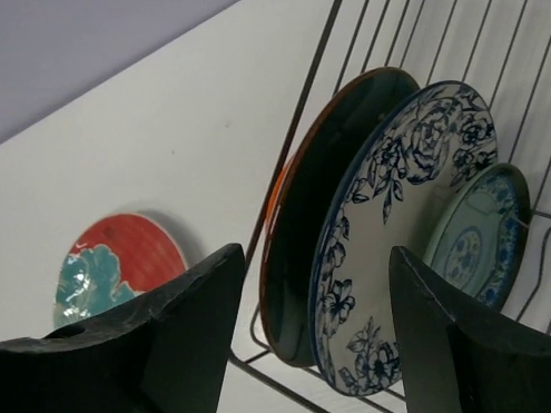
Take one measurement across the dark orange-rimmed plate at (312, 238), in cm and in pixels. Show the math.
Real size ≈ 16.8 cm
Opposite edges: (271, 345), (375, 70)
Size in the image = sqrt((375 - 271)^2 + (345 - 70)^2) = 294 px
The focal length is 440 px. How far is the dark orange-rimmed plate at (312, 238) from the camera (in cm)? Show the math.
Depth = focal length * real size / size in the image = 440 * 16.8 / 294 = 25.1 cm
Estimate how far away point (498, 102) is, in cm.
39.2
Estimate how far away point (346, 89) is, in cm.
24.3
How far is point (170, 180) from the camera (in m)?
0.527
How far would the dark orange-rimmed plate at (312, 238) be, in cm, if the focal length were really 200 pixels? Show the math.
Depth = focal length * real size / size in the image = 200 * 16.8 / 294 = 11.4 cm
